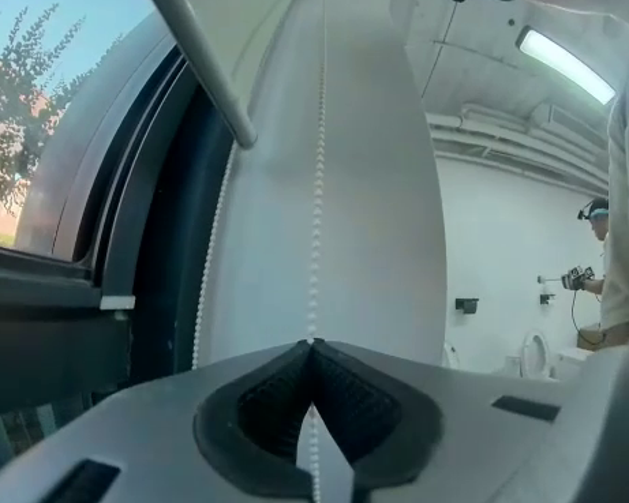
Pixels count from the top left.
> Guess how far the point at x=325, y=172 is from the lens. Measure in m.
Approx. 0.193 metres
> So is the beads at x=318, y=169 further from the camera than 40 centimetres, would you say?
Nope
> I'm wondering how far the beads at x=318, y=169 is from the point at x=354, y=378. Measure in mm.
Approx. 179 millimetres
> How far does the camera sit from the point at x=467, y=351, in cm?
Approx. 144.3 centimetres
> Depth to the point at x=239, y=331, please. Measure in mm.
Approx. 174 millimetres
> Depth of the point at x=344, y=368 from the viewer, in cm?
Approx. 8.0 centimetres
